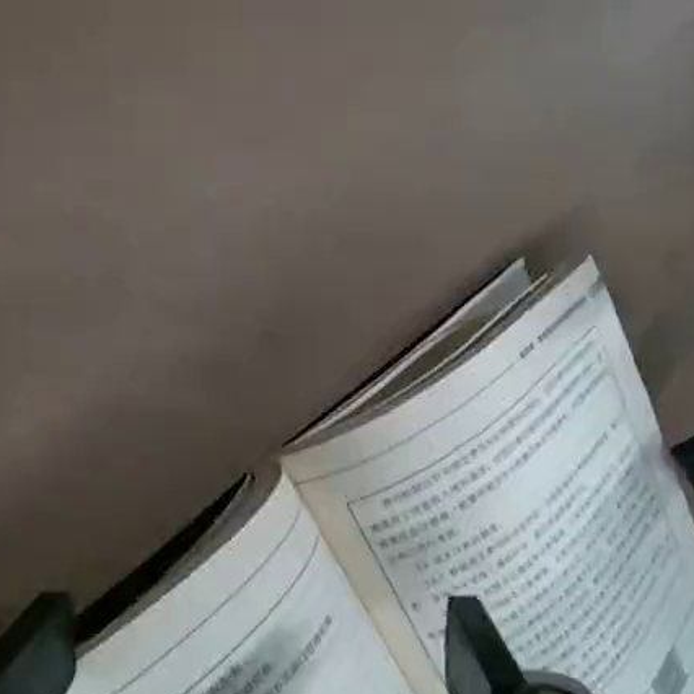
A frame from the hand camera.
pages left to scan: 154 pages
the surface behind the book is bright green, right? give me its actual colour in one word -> brown
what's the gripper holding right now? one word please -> nothing
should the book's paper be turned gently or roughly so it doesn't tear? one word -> gently
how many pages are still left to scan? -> there are 154 pages left to scan.
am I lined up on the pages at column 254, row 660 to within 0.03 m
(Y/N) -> Y
